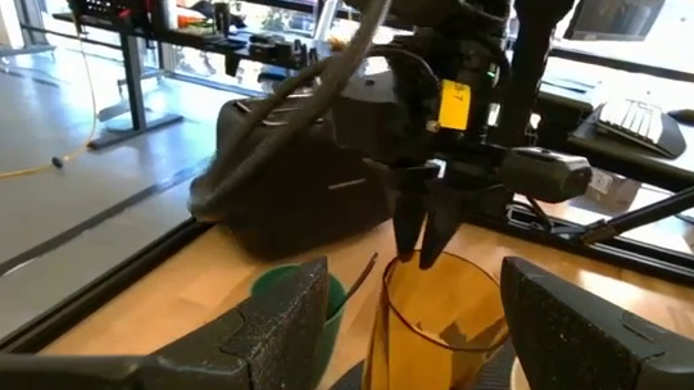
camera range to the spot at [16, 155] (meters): 2.48
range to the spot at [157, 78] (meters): 4.02
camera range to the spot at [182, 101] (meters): 3.59
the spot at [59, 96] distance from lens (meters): 3.35
